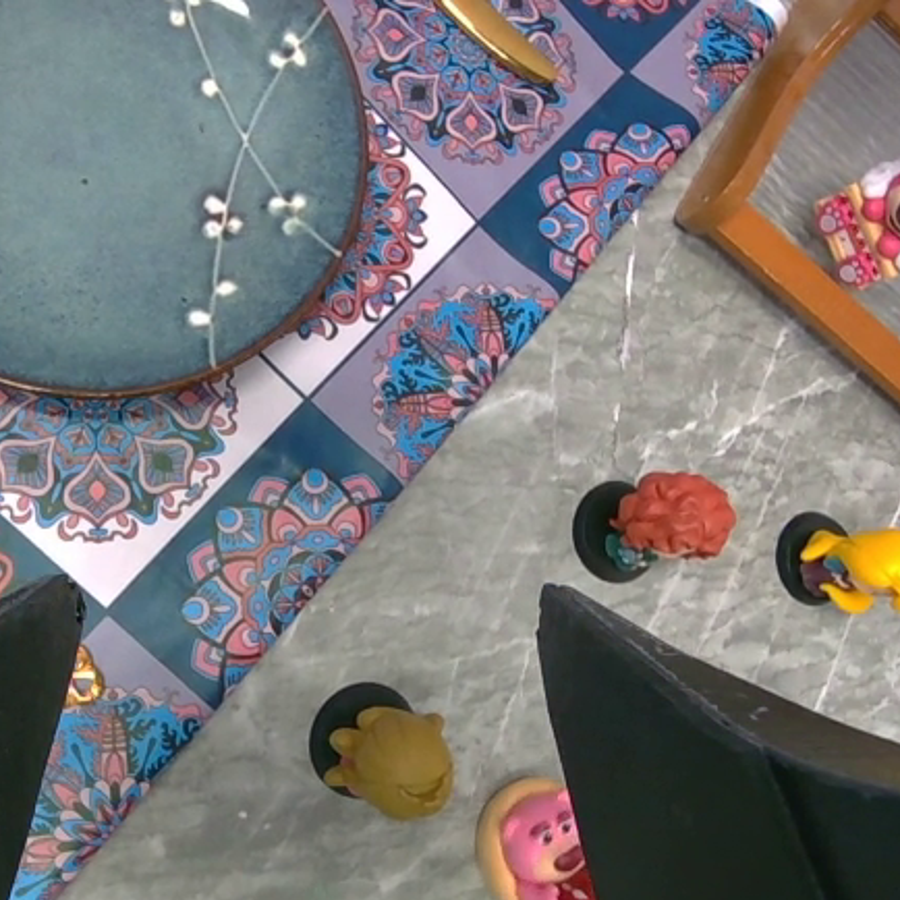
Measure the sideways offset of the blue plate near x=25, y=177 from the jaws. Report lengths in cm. Close to 11.5 cm to the left.
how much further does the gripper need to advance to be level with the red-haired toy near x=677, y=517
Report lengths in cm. 12.3 cm from the fingertips.
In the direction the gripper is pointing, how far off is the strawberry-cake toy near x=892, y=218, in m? 0.252 m forward.
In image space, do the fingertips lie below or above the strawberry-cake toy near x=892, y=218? The fingertips appear below the strawberry-cake toy near x=892, y=218 in the camera image.
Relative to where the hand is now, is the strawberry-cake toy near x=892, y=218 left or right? The answer is right.
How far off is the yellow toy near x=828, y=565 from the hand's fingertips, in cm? 32.9 cm.
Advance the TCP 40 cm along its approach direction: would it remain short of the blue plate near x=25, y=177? no
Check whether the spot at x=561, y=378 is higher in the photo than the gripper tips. Yes.
